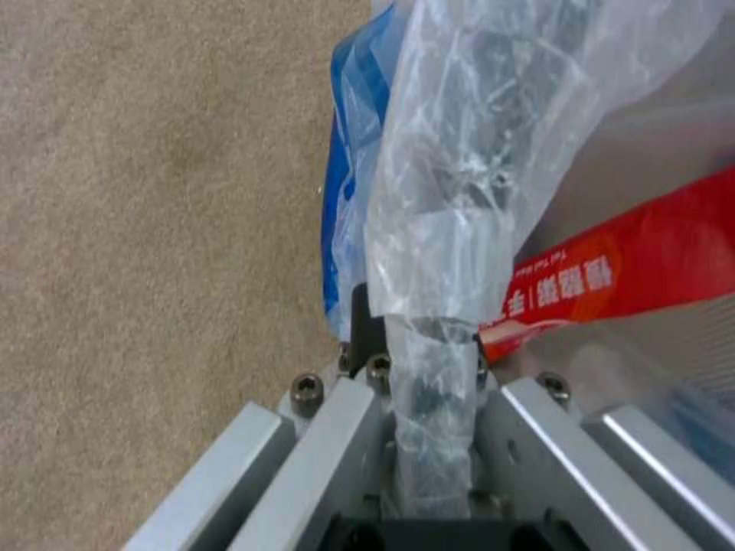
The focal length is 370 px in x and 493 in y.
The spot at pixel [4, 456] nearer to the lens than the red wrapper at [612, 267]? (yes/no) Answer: no
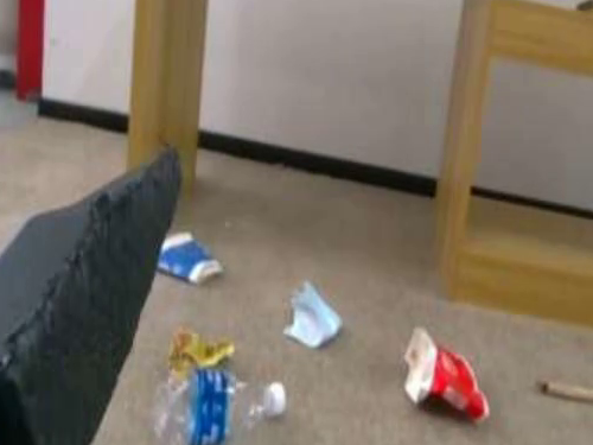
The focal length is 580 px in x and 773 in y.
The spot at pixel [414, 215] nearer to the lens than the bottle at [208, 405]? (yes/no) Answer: no
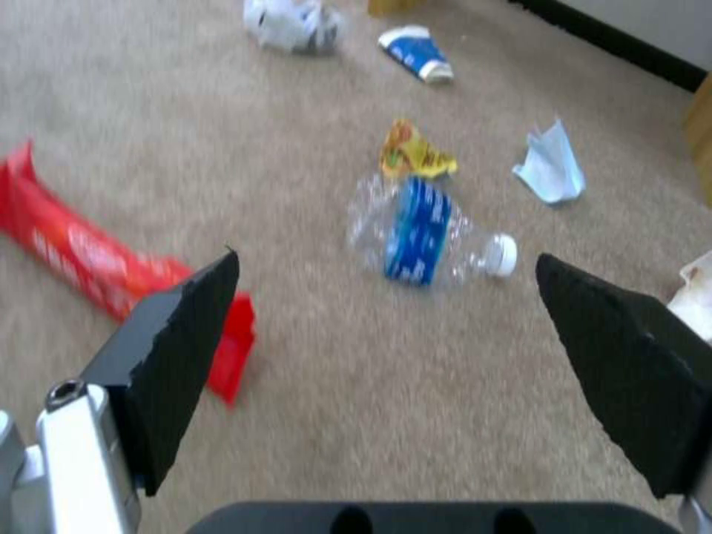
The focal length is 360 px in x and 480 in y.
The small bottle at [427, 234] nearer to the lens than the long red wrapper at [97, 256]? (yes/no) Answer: no
